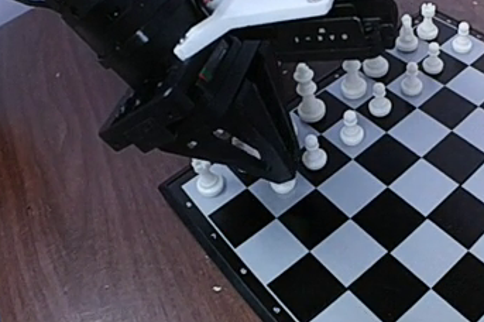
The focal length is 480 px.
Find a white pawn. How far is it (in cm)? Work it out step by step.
Position in the image: (350, 133)
Edges: (352, 110), (352, 146)
Span in pixels = 146 - 110 = 36 px
Physical span ≈ 2.5 cm
Depth = focal length · physical span / span in pixels = 480 · 2.5 / 36 = 33.3 cm
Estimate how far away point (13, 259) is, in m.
0.306
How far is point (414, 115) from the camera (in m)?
0.326
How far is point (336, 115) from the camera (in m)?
0.338
